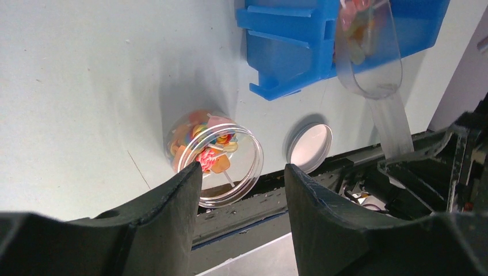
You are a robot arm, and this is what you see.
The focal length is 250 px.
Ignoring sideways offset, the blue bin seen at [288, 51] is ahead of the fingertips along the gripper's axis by 8.9 cm.
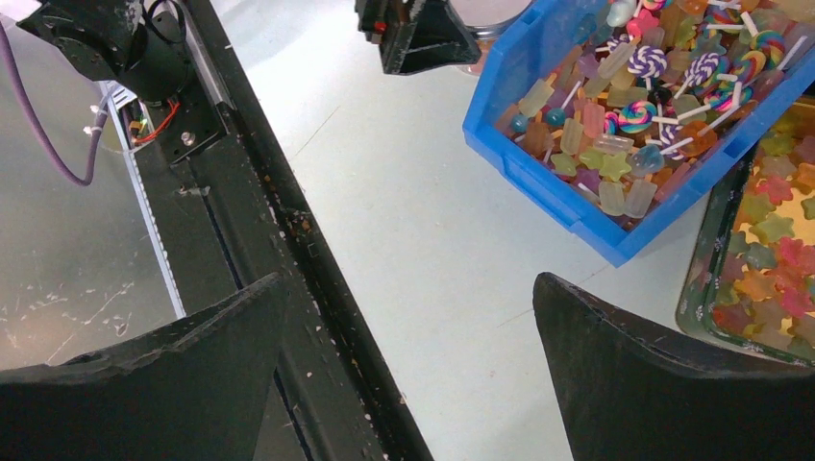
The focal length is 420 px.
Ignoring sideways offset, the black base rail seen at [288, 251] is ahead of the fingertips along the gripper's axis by 14.6 cm.
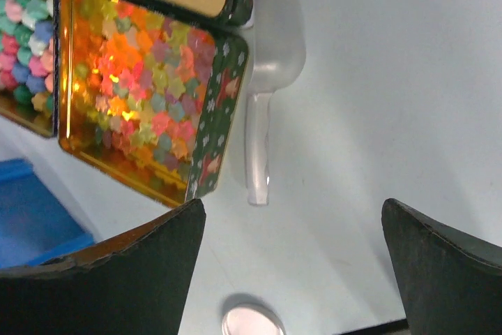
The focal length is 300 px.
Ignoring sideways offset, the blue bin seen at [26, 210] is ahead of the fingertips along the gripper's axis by 12.4 cm.
